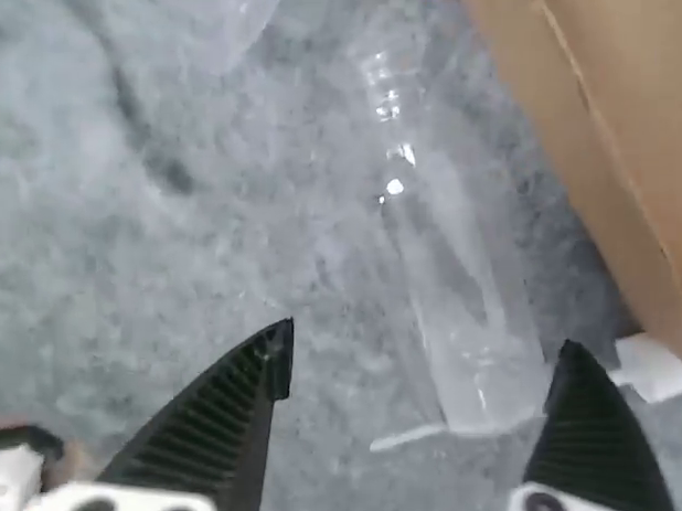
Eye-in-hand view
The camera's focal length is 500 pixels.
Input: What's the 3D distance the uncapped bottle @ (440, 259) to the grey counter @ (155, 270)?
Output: roughly 96 millimeters
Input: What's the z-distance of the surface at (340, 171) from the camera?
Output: About 156 millimeters from the camera.
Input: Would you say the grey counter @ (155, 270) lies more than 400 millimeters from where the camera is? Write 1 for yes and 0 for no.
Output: 0
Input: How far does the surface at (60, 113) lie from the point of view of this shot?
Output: I'd estimate 148 millimeters.
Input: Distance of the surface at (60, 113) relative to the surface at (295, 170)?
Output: roughly 70 millimeters
